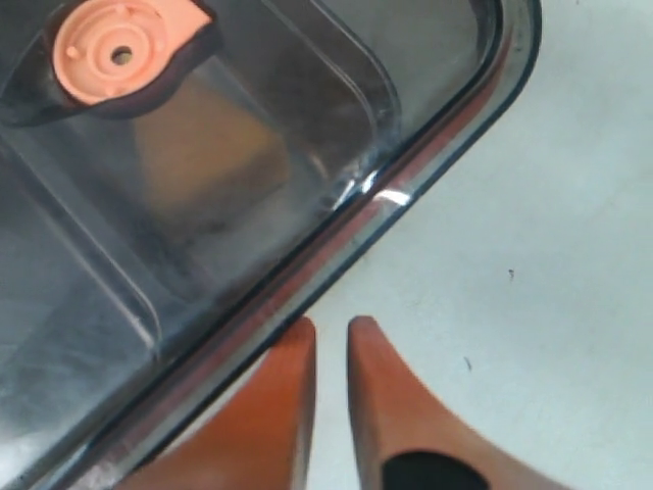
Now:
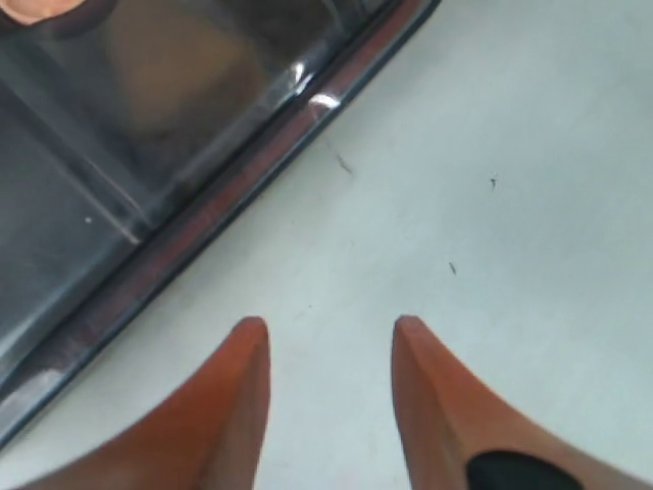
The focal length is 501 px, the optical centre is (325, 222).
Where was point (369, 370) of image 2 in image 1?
hidden
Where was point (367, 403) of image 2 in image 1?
out of view
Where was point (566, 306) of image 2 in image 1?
[595, 413]
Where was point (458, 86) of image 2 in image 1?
[483, 172]
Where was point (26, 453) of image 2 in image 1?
out of view
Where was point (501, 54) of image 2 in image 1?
[526, 143]
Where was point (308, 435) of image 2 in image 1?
out of view
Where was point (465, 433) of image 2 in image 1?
on the gripper
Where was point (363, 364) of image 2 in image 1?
hidden
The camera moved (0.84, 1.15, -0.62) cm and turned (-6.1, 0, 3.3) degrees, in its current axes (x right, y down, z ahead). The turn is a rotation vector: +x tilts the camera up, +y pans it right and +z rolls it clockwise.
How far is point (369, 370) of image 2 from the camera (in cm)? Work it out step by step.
Same point in image 1: hidden, so can't triangulate
Depth by eye ≈ 19.3 cm
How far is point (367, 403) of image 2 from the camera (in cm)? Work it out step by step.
Same point in image 1: out of view, so can't triangulate
Depth by eye ≈ 19.0 cm
